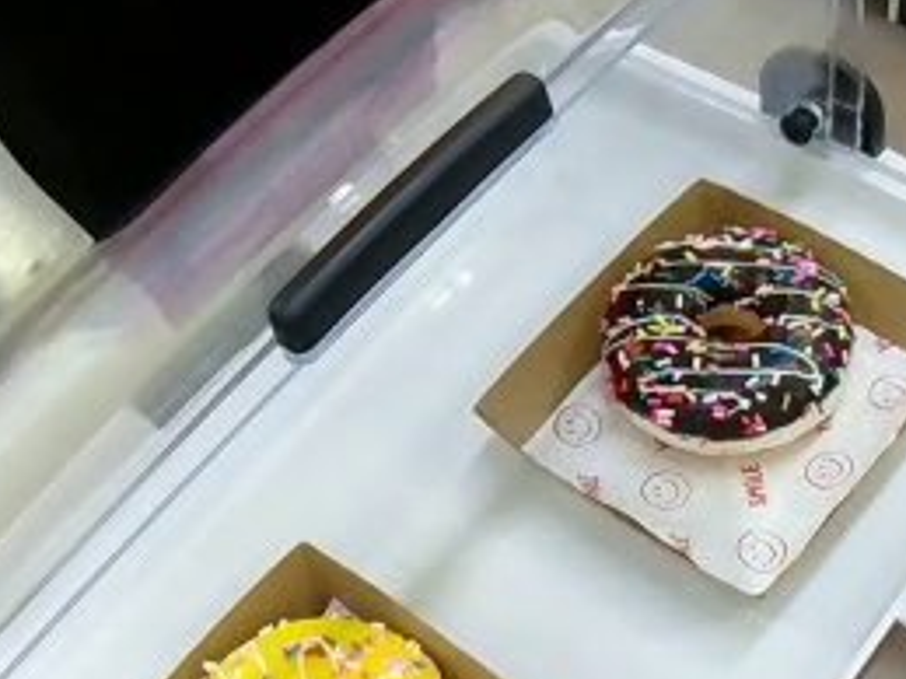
To guard the sprinkled chocolate donut located at (729, 334) against a sideways collision with the yellow donut located at (341, 673), on which side of the sprinkled chocolate donut located at (729, 334) should a bumper go, left or right? Format: JSON -> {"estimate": "left"}
If a robot misplaced the sprinkled chocolate donut located at (729, 334) onto the yellow donut located at (341, 673)'s location, which direction in the image fixes it, left or right? Format: JSON -> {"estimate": "right"}
